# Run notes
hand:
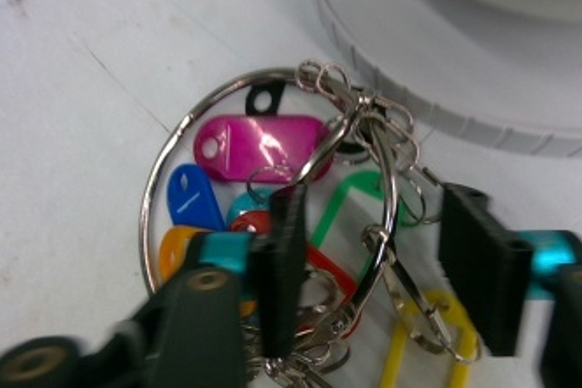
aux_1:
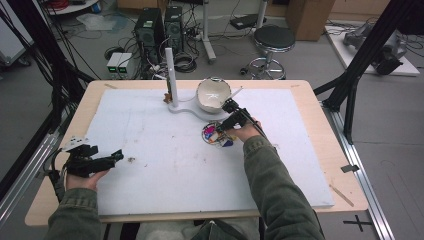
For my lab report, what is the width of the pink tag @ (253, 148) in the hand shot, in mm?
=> 21
